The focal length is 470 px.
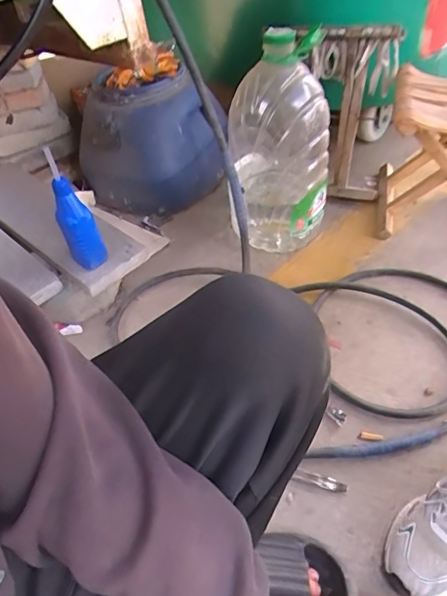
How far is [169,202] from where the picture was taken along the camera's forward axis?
1189 mm

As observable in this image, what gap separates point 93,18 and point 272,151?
508 mm

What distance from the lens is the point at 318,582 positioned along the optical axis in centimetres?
58.8

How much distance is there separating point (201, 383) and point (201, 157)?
917 mm

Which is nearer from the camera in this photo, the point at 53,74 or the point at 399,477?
the point at 399,477

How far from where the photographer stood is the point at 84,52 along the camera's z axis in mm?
758

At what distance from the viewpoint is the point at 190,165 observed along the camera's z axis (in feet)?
3.773

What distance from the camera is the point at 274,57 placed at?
78.3cm

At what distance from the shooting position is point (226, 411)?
1.042 feet

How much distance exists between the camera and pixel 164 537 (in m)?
0.310

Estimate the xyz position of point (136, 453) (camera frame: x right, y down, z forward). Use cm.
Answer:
(-5.8, 10.4, 31.2)

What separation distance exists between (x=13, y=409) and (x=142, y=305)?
0.757 m

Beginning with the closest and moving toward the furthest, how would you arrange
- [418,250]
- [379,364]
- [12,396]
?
[12,396]
[379,364]
[418,250]

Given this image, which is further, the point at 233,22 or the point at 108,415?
the point at 233,22

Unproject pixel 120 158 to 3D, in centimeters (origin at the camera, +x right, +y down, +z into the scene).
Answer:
(-24.4, -33.1, 110.1)

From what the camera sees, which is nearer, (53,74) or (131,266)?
(131,266)

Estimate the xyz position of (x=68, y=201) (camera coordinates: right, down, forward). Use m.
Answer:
(-0.268, -0.166, 0.804)

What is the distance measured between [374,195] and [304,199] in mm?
283

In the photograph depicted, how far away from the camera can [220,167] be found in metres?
1.184

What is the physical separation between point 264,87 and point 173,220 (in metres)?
0.401

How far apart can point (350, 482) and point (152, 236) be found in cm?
71.3

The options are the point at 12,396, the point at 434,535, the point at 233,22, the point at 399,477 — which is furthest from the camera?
the point at 233,22

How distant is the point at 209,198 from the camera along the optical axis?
115.3cm
